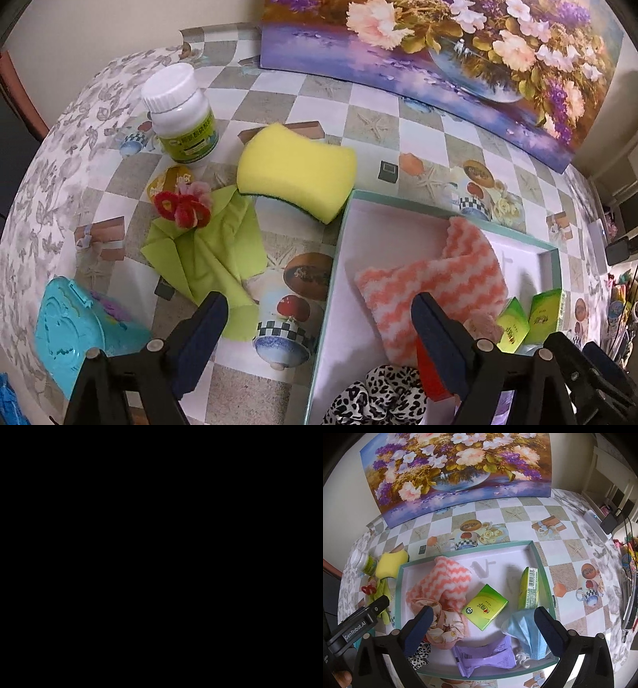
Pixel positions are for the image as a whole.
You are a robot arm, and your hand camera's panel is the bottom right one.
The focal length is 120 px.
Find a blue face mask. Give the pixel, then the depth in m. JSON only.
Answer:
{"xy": [525, 629], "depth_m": 0.142}

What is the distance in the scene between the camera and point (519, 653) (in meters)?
0.160

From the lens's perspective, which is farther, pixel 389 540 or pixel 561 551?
pixel 389 540

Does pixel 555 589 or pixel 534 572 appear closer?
pixel 534 572

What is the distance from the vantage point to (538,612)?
0.097 metres

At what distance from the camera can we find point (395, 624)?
182mm

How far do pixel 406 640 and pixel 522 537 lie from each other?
0.878ft

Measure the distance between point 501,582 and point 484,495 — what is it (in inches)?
10.31

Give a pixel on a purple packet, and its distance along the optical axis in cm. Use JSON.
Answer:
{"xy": [486, 657], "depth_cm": 14.2}

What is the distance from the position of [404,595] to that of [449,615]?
0.139 m

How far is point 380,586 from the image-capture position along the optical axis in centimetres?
24.1

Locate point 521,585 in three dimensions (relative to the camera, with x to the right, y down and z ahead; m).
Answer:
(0.064, 0.024, 0.192)

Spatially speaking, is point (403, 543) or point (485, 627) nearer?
point (485, 627)

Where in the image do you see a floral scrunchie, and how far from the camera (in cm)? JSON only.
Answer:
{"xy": [445, 625], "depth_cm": 15.7}

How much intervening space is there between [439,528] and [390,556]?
153 millimetres

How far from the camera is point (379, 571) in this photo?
8.97 inches

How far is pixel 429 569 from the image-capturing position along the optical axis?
0.243m

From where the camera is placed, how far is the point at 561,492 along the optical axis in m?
0.316

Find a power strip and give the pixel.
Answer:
(598, 521)

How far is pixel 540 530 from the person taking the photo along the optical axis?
25.4cm

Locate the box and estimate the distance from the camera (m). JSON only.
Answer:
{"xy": [529, 588], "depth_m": 0.162}

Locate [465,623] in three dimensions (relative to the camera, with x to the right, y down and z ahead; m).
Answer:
(-0.028, 0.087, 0.187)
